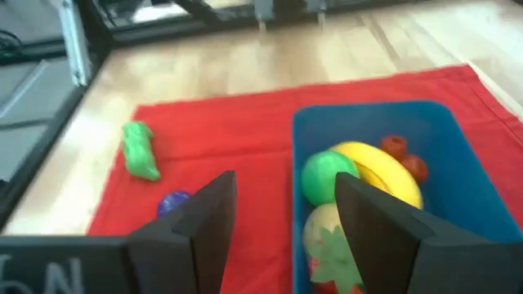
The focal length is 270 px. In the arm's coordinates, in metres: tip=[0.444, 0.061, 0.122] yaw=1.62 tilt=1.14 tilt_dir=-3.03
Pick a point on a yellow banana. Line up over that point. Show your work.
Yellow banana: pixel (377, 171)
Spot straight below the gripper: (294, 255)
Offset right in the image ~ 0.076 m
Offset up in the image ~ 0.075 m
Image right, in the arm's axes = (cos(yaw), sin(yaw)) = (cos(1.62), sin(1.62)) = (-0.049, 0.999)
Image up, in the arm's axes = (-sin(yaw), cos(yaw)) = (-0.999, -0.049)
Move = offset right * image right + offset up * image up = 0.076 * (-0.049, 0.999) + 0.075 * (-0.999, -0.049) = (-0.079, 0.072) m
Goal = tip + move = (0.444, 0.061) + (-0.079, 0.072) = (0.365, 0.133) m
Distance to move = sqrt((-0.079)**2 + 0.072**2) = 0.107 m
Lined up before the move (within 0.02 m)? 0.107 >= 0.02, so no
